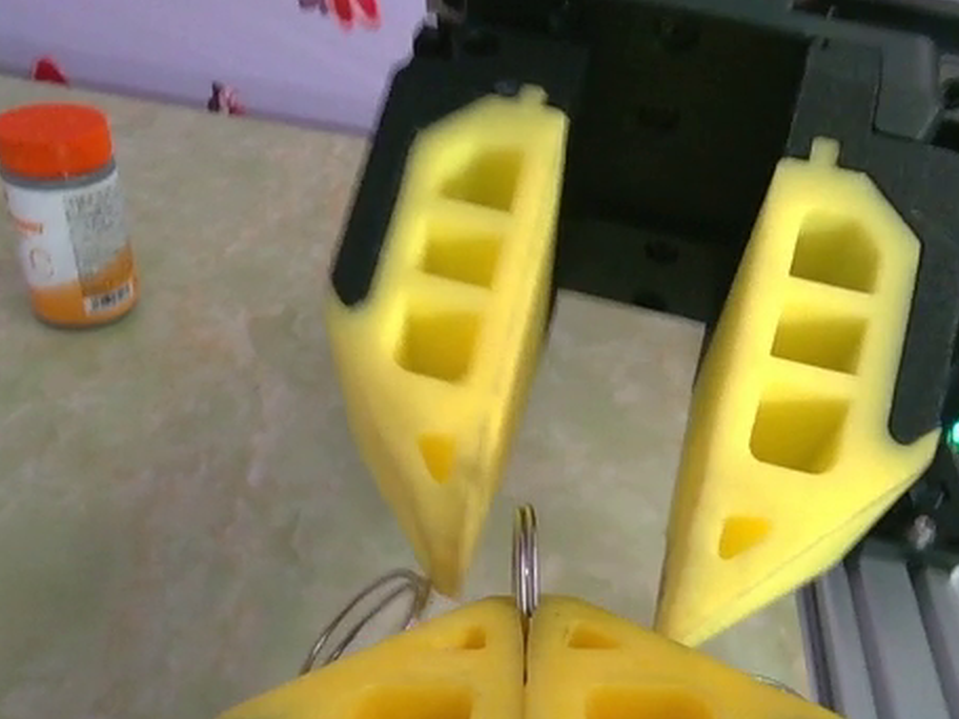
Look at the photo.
**Question:** Along the viewing direction, how far away is the bottle @ x=55, y=148?
**Answer:** 38.8 cm

**Question:** Measure the bottle @ x=55, y=148 for me, longest side.
**Answer:** 11.5 cm

